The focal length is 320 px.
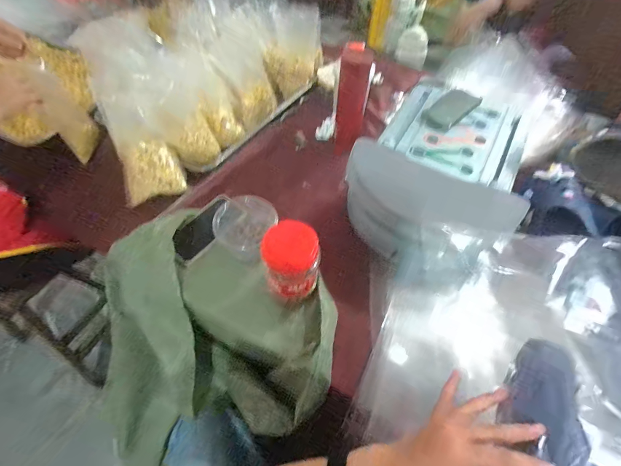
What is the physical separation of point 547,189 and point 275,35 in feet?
2.351

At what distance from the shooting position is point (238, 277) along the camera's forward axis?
1.960 ft

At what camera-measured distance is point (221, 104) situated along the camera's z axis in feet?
2.377

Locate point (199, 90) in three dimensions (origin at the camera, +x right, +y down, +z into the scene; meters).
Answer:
(-0.234, -0.300, 0.682)

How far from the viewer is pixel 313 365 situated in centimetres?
49.5

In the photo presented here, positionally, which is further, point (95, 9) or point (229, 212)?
point (95, 9)

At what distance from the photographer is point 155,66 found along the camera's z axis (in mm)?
663

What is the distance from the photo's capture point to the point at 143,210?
667mm

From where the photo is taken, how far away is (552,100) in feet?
2.694

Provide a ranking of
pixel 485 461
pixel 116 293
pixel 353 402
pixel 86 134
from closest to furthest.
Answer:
1. pixel 485 461
2. pixel 353 402
3. pixel 116 293
4. pixel 86 134

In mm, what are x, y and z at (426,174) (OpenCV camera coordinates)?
(198, -99, 552)

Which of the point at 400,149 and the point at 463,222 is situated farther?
the point at 400,149

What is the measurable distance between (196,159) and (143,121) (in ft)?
0.392

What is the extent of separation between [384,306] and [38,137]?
2.887 feet

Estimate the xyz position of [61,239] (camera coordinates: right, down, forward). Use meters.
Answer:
(-0.635, 0.017, 0.829)

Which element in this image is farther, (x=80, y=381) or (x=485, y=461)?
(x=80, y=381)

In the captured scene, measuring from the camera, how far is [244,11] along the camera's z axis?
851 millimetres

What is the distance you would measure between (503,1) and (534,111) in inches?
18.17

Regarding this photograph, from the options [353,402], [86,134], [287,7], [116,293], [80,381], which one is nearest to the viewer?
[353,402]

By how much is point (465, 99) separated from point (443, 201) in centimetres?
38.4

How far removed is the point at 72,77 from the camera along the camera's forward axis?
0.904 metres

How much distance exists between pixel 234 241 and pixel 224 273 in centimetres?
6.4

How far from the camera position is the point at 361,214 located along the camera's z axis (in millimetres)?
613
